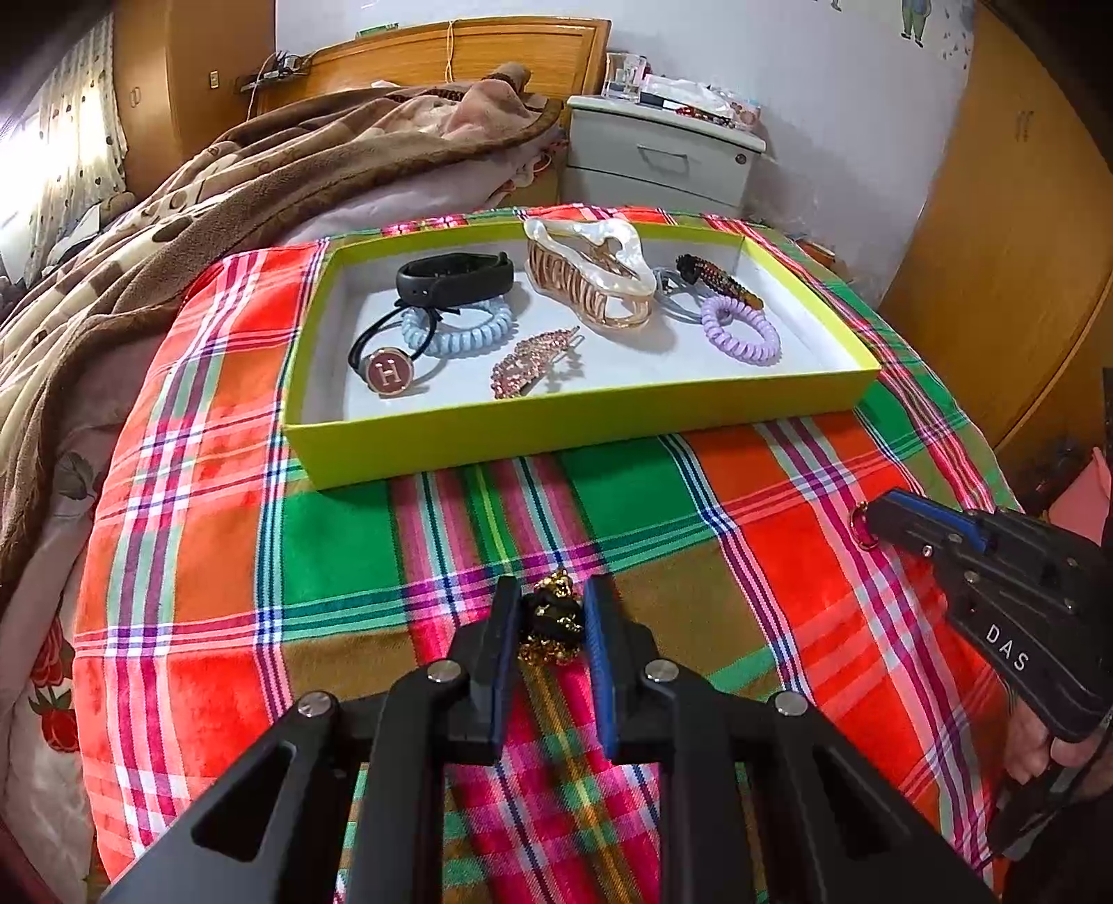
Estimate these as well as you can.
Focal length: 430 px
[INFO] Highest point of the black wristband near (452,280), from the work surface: 3 centimetres
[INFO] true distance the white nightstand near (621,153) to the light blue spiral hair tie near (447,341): 79 centimetres
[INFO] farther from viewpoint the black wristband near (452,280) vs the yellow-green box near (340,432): The black wristband
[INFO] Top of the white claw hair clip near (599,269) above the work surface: 4 centimetres
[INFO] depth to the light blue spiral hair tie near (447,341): 18 centimetres
